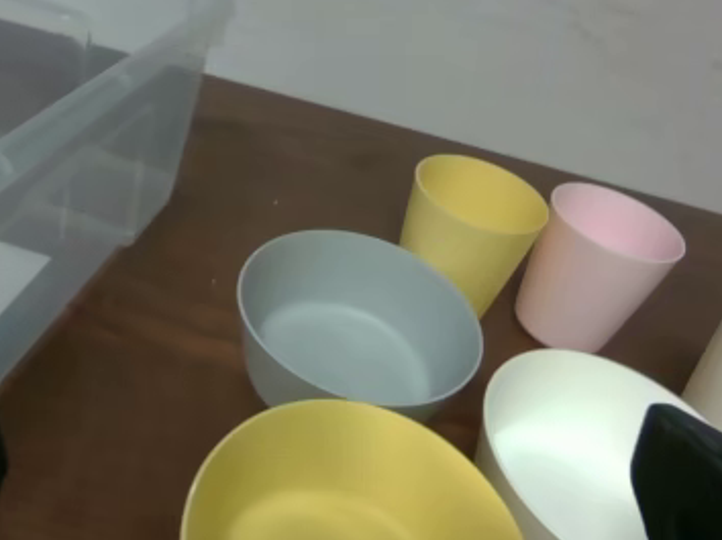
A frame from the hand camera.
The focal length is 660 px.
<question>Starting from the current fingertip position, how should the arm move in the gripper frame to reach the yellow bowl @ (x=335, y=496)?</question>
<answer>10 mm to the right / 147 mm down / 125 mm forward</answer>
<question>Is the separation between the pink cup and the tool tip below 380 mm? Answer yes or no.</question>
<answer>Yes</answer>
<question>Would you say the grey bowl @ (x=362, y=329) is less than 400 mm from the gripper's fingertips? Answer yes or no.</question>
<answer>Yes</answer>
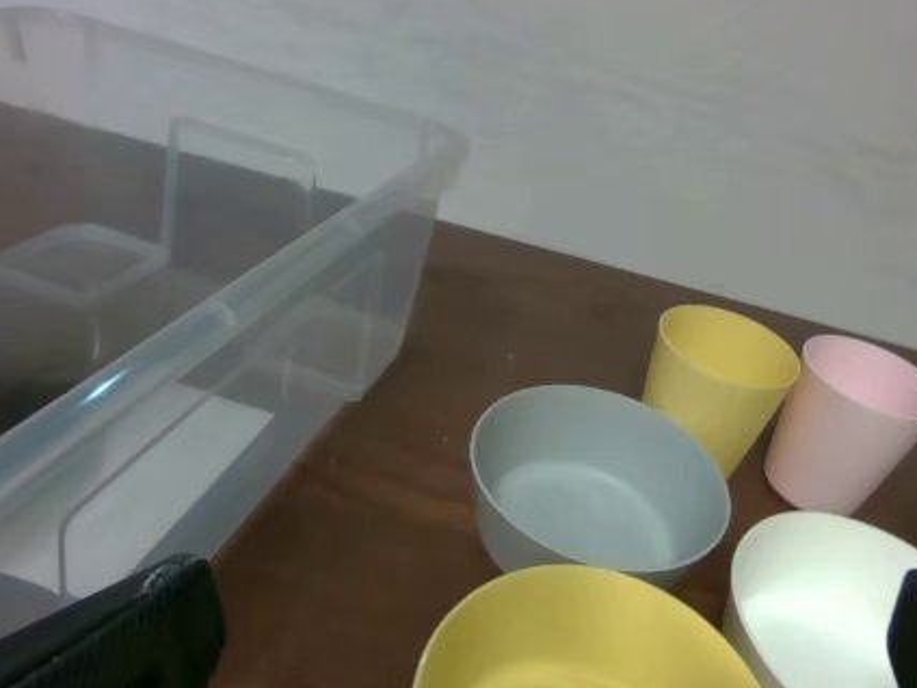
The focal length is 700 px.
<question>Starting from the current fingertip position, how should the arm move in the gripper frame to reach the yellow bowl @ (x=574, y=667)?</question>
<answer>10 mm to the right / 147 mm down / 126 mm forward</answer>
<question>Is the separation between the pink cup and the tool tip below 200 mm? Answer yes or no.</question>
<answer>No</answer>
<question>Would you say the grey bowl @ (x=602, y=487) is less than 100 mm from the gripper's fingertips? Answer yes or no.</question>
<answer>No</answer>
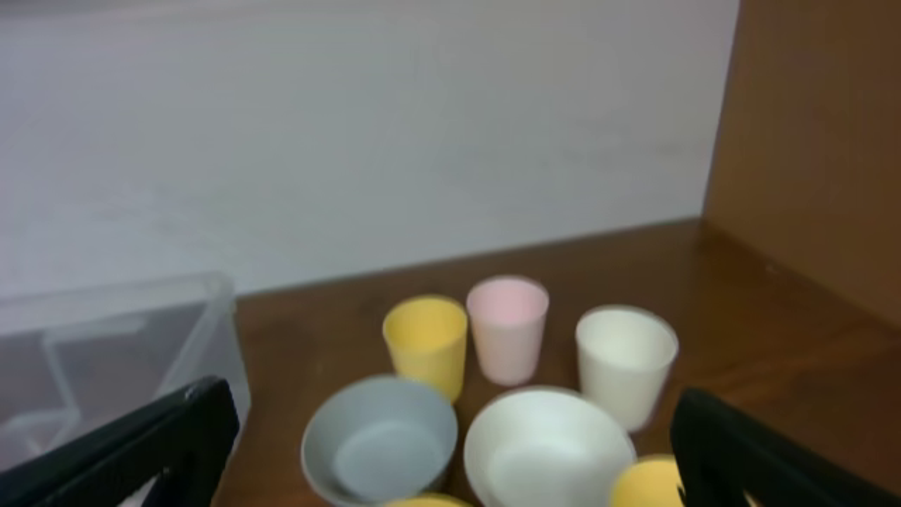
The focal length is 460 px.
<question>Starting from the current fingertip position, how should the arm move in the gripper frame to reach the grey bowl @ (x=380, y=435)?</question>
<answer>58 mm to the left / 239 mm down / 222 mm forward</answer>
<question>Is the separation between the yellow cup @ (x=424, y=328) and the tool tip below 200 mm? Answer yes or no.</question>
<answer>No</answer>
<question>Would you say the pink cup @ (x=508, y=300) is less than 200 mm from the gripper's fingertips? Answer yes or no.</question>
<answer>No</answer>
